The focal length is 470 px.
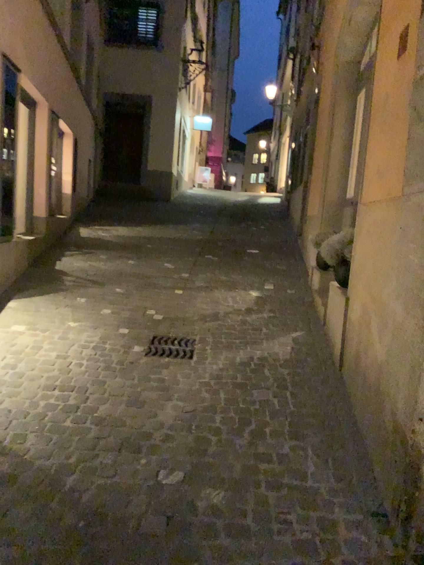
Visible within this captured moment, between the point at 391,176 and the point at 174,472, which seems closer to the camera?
the point at 174,472

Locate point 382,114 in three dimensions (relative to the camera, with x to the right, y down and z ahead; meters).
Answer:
(0.93, -0.88, 2.57)

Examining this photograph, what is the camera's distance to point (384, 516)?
195 cm

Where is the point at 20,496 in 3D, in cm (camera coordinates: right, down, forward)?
(-79, 91, 195)

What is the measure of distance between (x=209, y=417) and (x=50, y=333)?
164 centimetres

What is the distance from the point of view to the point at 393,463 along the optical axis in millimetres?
1975

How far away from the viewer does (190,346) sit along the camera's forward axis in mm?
3699

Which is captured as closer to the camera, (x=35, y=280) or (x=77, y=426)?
(x=77, y=426)

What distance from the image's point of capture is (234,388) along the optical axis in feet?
9.98

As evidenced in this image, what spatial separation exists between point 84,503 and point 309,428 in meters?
1.27

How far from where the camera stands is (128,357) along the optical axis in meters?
3.41

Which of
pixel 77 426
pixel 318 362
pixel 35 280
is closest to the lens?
pixel 77 426

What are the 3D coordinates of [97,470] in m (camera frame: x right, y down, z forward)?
(-0.52, 0.89, 2.15)

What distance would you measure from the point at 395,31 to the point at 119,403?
2546 mm

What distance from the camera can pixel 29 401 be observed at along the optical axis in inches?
106

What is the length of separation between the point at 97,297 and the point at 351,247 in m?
2.53

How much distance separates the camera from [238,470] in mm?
2227

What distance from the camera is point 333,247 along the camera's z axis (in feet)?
12.9

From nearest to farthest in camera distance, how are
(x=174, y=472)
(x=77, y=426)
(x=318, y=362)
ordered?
(x=174, y=472), (x=77, y=426), (x=318, y=362)

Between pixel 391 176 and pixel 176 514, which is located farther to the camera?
pixel 391 176

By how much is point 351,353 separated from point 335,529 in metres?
1.39

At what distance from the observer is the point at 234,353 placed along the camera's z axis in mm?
3607

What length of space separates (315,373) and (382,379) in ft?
3.53
